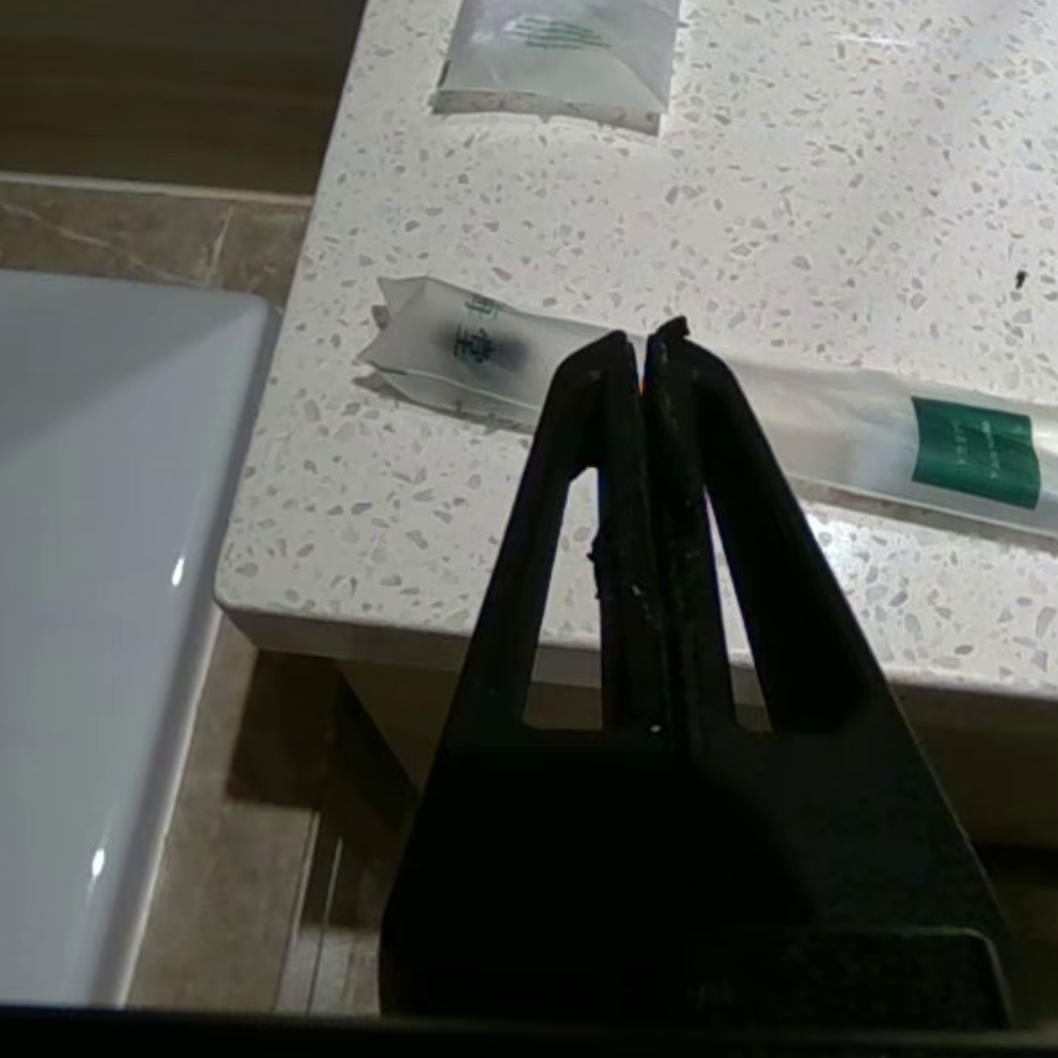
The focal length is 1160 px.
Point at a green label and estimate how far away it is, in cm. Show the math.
Position in the image: (975, 445)
Endpoints: (919, 444), (1039, 464)
Size in pixels = sqrt((1039 - 919)^2 + (464 - 444)^2) = 122 px
Actual size ≈ 2.7 cm
Distance = focal length * actual size / size in pixels = 1160 * 2.7 / 122 = 25.7 cm
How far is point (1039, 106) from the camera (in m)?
0.327
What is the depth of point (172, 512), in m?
0.525
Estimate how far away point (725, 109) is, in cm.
32.7
